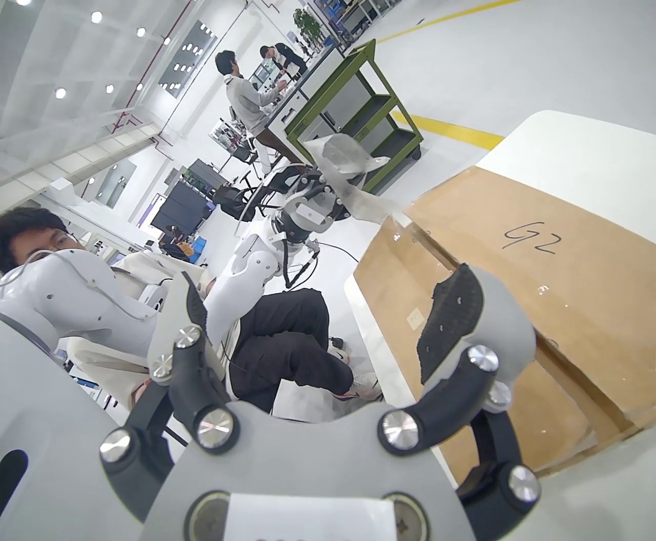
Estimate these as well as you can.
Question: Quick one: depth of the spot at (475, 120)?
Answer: 1.404 m.

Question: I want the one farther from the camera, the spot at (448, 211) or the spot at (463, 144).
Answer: The spot at (463, 144).

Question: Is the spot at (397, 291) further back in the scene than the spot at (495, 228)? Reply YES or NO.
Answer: YES.

